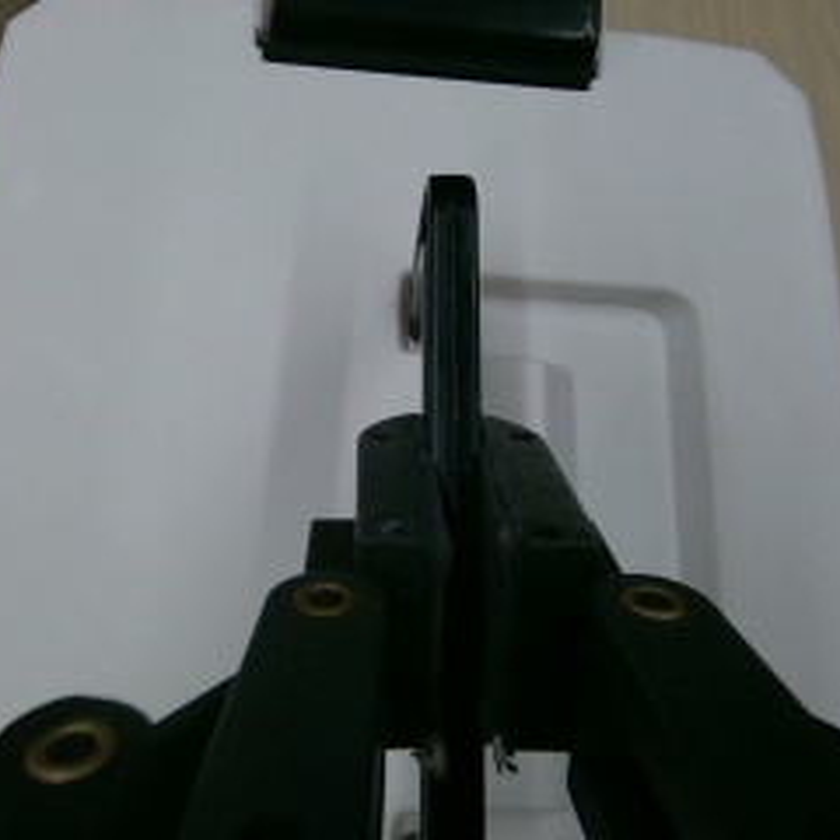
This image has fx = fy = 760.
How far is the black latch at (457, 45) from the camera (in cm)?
14.7
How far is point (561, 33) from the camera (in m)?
0.141
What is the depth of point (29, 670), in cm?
12.2
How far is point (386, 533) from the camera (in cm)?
7.9
